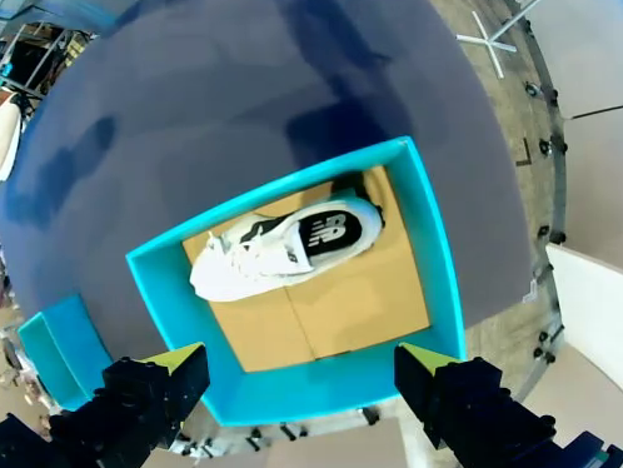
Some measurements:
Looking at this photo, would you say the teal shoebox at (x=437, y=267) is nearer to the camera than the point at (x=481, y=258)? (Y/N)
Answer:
Y
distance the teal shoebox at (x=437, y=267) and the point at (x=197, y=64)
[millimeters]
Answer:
509 millimeters
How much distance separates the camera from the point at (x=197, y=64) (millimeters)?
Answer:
379 millimeters
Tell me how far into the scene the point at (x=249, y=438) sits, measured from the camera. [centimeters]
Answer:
132.0 centimeters
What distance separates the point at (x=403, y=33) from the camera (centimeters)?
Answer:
34.3 centimeters
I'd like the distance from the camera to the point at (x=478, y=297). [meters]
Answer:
0.396 meters
